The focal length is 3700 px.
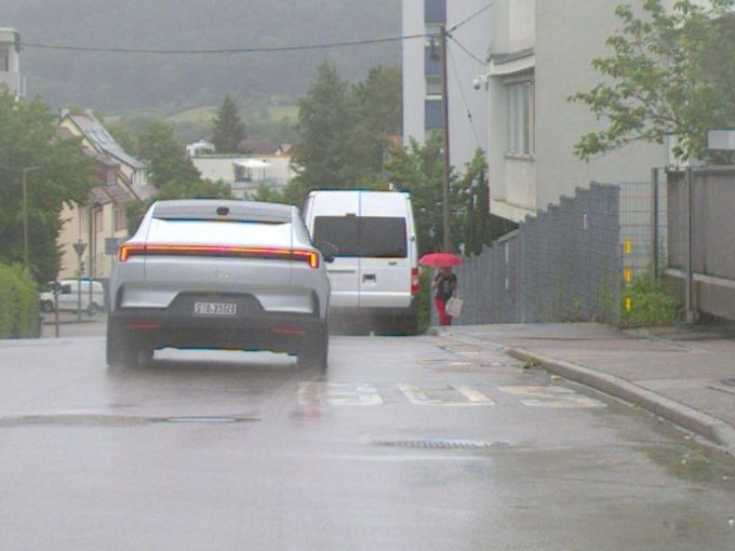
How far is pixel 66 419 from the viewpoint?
2368cm

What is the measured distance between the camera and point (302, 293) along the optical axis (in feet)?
105

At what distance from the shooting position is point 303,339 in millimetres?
31925

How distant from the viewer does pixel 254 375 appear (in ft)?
99.7

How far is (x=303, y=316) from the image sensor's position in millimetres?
31881
